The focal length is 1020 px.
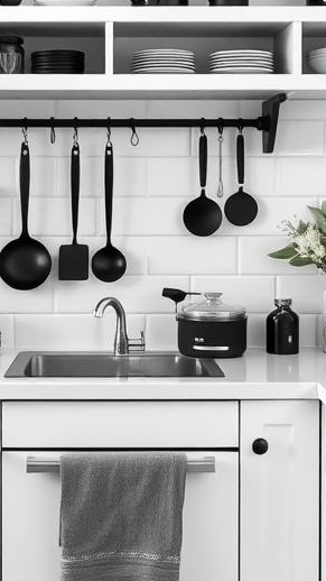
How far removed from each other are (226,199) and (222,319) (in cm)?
44

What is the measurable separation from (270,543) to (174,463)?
329mm

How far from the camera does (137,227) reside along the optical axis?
10.2 ft

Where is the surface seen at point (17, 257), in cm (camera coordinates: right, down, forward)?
(-44, -10, 307)

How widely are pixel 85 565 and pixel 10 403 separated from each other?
0.43 meters

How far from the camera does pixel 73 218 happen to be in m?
3.06

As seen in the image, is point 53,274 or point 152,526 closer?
point 152,526

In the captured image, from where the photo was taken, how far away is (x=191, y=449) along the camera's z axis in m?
2.56

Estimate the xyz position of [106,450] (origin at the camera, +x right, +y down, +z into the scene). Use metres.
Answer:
(-0.14, 0.40, 2.54)

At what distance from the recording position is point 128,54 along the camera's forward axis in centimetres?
305

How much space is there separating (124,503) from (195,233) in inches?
37.3

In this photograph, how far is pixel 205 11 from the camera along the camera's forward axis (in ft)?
9.13

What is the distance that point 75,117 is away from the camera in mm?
3101

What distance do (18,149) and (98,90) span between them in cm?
42

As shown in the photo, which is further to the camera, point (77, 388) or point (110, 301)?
point (110, 301)

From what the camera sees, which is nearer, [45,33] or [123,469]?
[123,469]

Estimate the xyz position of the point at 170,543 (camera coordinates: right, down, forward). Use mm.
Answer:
(18, 607, 2474)

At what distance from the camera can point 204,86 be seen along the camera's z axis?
109 inches

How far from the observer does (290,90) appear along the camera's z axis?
9.26 feet

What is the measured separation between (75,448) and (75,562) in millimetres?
275

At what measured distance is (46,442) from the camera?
8.34 ft
